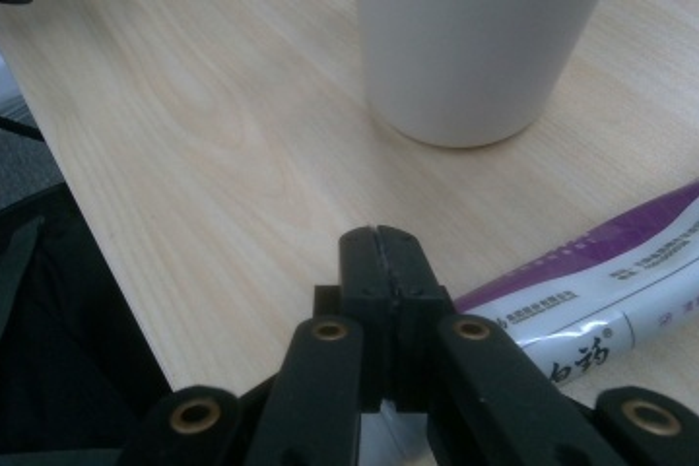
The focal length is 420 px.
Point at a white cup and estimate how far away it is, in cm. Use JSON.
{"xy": [465, 57], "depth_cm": 11.4}
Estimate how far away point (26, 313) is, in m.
0.230
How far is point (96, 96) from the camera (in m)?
0.184
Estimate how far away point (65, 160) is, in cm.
16.9
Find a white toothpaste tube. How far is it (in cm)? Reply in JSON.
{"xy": [620, 286], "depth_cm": 9.5}
